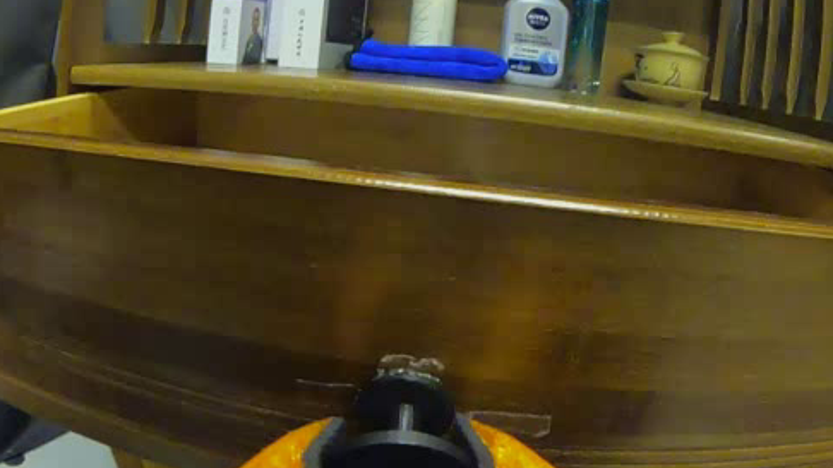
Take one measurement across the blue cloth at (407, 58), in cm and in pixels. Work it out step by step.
Physical size: about 13.1 cm
Opposite edges: (354, 53), (504, 67)
Size in the image = sqrt((504 - 354)^2 + (67 - 53)^2) = 151 px
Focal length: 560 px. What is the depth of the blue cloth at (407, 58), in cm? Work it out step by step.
Depth = focal length * physical size / size in the image = 560 * 13.1 / 151 = 48.6 cm
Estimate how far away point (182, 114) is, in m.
0.420
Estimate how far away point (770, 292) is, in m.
0.142
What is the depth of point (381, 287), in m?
0.150
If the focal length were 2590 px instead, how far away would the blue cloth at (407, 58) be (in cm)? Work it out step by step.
Depth = focal length * physical size / size in the image = 2590 * 13.1 / 151 = 224.7 cm
